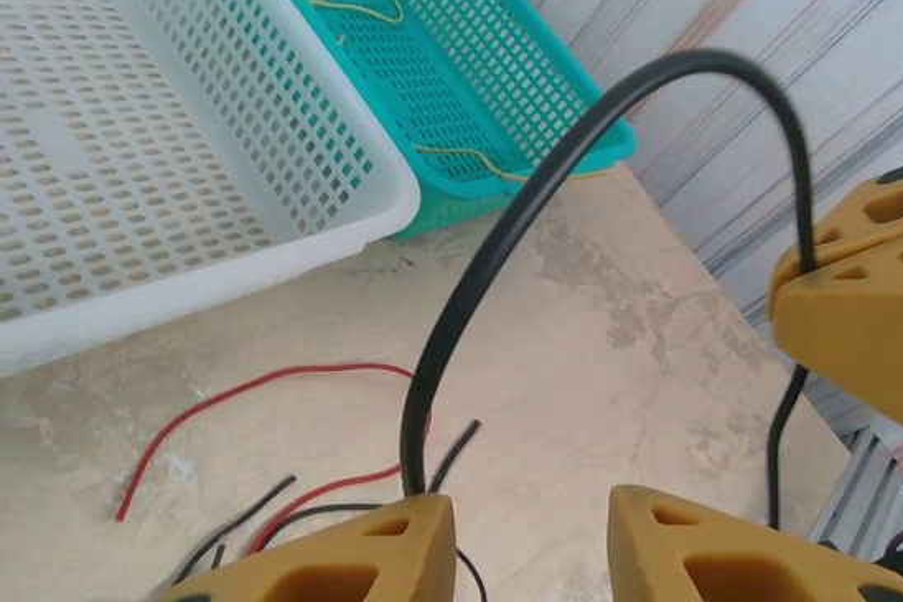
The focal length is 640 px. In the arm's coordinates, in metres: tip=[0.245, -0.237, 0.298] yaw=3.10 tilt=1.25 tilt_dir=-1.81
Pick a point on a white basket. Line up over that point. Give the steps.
White basket: at (195, 157)
Spot straight below the gripper: below the image
Error right in the image ≈ -0.101 m
Error up in the image ≈ 0.313 m
Image right, in the arm's axes = (cos(yaw), sin(yaw)) = (cos(3.10), sin(3.10)) = (-0.999, 0.042)
Image up, in the arm's axes = (-sin(yaw), cos(yaw)) = (-0.042, -0.999)
Move = error right * image right + error up * image up = -0.101 * (-0.999, 0.042) + 0.313 * (-0.042, -0.999) = (0.088, -0.317) m
Target = tip + move = (0.245, -0.237) + (0.088, -0.317) = (0.333, -0.554) m
Length of the move = sqrt(0.088^2 + (-0.317)^2) = 0.329 m
Lined up already (within 0.02 m)? 0.329 >= 0.02, so no
